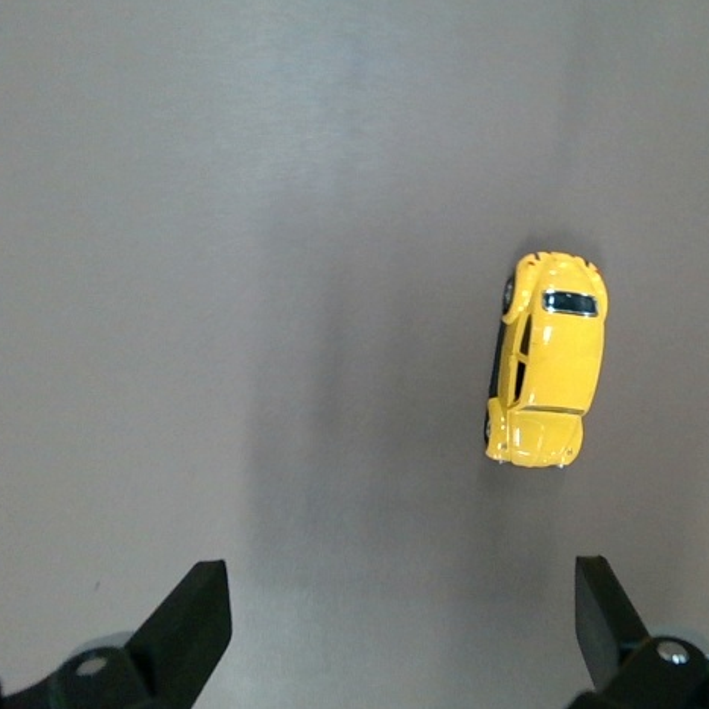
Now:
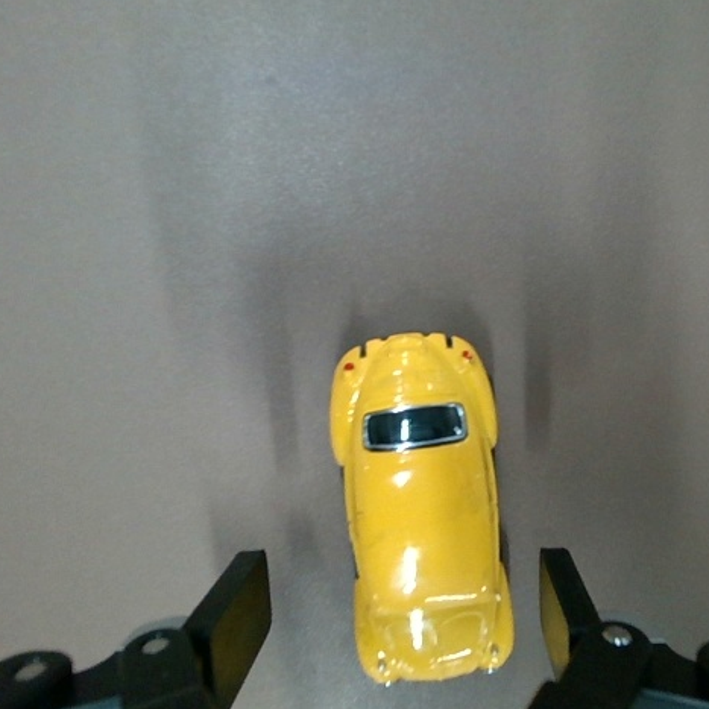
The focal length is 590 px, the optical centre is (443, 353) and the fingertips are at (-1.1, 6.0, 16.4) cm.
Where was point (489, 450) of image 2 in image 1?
[604, 326]
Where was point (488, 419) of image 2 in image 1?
[605, 309]
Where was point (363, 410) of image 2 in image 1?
[541, 288]
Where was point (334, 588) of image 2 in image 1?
[468, 401]
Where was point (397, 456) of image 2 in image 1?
[560, 316]
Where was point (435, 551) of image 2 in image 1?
[567, 377]
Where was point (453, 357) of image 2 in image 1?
[590, 271]
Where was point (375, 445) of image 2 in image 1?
[548, 307]
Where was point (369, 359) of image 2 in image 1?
[542, 261]
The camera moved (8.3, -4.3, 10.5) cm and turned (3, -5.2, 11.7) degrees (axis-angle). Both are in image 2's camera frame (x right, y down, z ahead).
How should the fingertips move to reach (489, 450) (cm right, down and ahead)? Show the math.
Match in image 1: (604, 326)
Lens distortion: small
Without the rotation = (604, 326) rotated by (-3, 5.2, -11.7) degrees = (656, 318)
Disparity in x = 656 - 489 = 167 px
Pixels from centre = 656 - 443 = 213 px
Depth = (focal length * move right - pixels from centre * move ahead) / disparity = (590 * 8.3 - 213 * 10.5) / 167 = (4897 - 2236.5) / 167 = 2660.5 / 167 = 15.9 cm
Right of the camera = (x - centre x) * depth / focal length = (489 - 443) * 15.9 / 590 = 1.2 cm
Down from the camera = (y - centre y) * depth / focal length = (450 - 353) * 15.9 / 590 = 2.6 cm
Offset = (right, down, depth) - fingertips = (1.2, 2.6, 15.9) - (-1.1, 6.0, 16.4) = (2.3, -3.4, -0.5) cm
Would closing now pinch that exact spot? no
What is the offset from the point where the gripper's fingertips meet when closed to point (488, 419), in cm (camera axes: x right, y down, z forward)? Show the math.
Match in image 1: (605, 309)
Lens distortion: small
Without the rotation = (605, 309) rotated by (-3, 5.2, -11.7) degrees = (653, 301)
Disparity in x = 653 - 488 = 165 px
Pixels from centre = 653 - 443 = 210 px
Depth = (focal length * move right - pixels from centre * move ahead) / disparity = (590 * 8.3 - 210 * 10.5) / 165 = (4897 - 2205) / 165 = 2692 / 165 = 16.3 cm
Right of the camera = (x - centre x) * depth / focal length = (488 - 443) * 16.3 / 590 = 1.2 cm
Down from the camera = (y - centre y) * depth / focal length = (419 - 353) * 16.3 / 590 = 1.8 cm
Offset = (right, down, depth) - fingertips = (1.2, 1.8, 16.3) - (-1.1, 6.0, 16.4) = (2.3, -4.2, -0.1) cm
Would closing now pinch that exact spot? no
